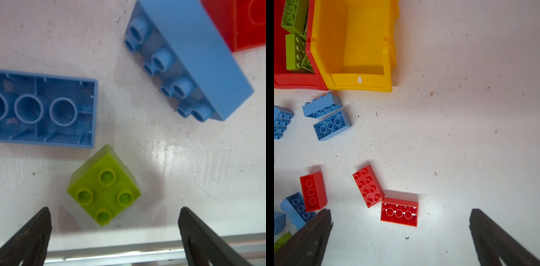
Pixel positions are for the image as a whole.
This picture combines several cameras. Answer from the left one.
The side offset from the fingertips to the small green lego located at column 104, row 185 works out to 0.5 centimeters left.
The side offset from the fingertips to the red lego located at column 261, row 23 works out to 7.4 centimeters right.
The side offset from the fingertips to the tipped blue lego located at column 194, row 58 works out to 3.5 centimeters right.
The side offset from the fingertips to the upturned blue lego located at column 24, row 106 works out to 4.4 centimeters left.
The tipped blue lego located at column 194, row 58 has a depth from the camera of 6.5 centimeters.
